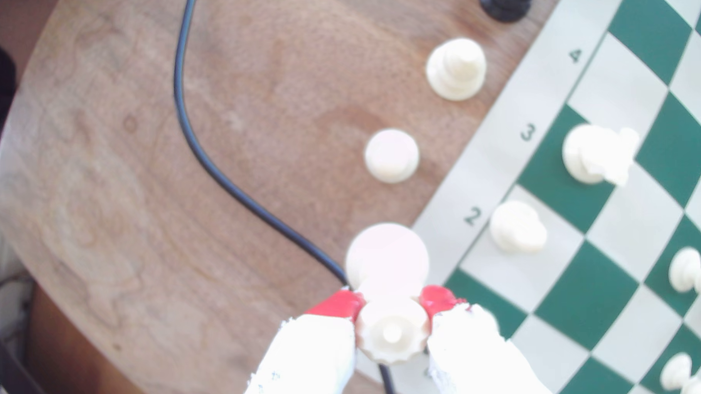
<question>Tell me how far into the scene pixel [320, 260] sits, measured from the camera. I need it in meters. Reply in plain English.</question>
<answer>About 0.161 meters.</answer>
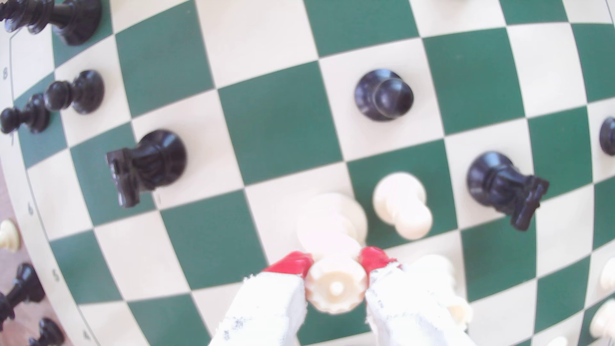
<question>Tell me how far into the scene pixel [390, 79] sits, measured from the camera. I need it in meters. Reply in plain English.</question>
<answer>About 0.109 meters.</answer>
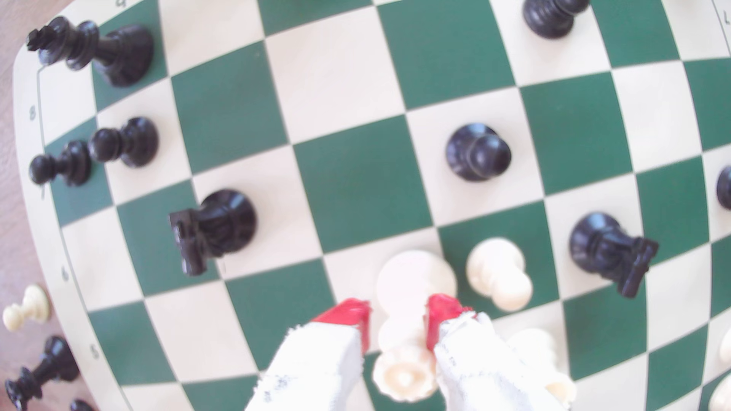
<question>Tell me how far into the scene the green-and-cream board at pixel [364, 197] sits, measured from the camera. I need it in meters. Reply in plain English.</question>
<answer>About 0.150 meters.</answer>
